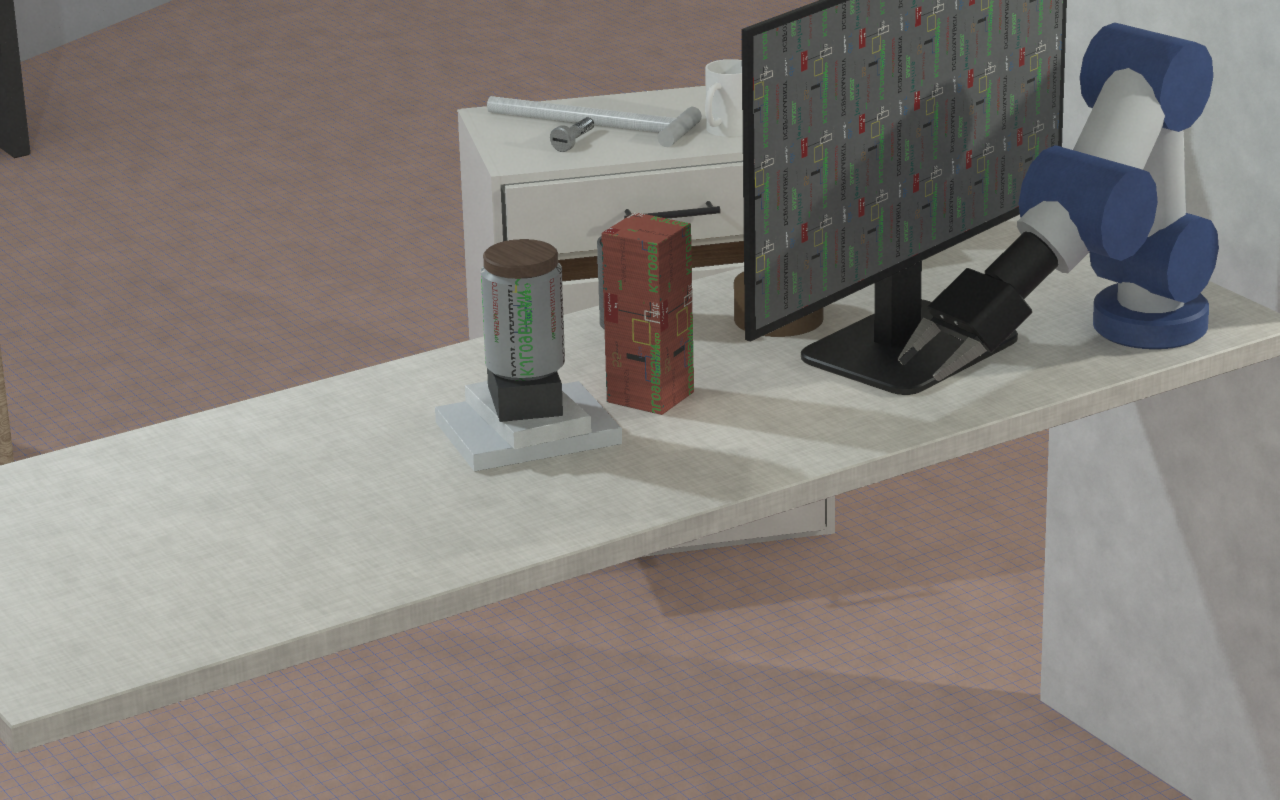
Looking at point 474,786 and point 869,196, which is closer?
point 869,196

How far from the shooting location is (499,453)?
11.040 ft

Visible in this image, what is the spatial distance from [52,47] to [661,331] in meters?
4.099

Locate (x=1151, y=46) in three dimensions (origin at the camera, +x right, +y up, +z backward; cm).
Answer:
(56.3, 38.9, -347.3)

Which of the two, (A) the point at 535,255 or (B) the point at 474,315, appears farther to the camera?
(B) the point at 474,315

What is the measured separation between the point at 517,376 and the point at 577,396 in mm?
130

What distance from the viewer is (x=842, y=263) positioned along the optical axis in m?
3.480

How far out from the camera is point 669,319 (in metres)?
3.451

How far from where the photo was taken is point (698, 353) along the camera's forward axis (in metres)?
3.633

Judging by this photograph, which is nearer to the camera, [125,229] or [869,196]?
[869,196]

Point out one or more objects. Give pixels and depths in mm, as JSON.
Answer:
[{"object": "monitor", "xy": [886, 160], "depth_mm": 3489}, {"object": "box", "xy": [648, 312], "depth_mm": 3438}]

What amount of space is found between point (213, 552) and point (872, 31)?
35.53 inches

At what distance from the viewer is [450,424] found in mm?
3425

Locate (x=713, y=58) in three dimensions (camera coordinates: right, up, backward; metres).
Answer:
(0.164, 0.764, -7.058)

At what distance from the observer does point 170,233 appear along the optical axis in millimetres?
6164

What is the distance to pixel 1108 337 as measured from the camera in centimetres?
363.1

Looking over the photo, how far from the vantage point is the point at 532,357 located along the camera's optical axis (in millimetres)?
3363

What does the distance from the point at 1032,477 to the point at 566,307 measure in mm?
938
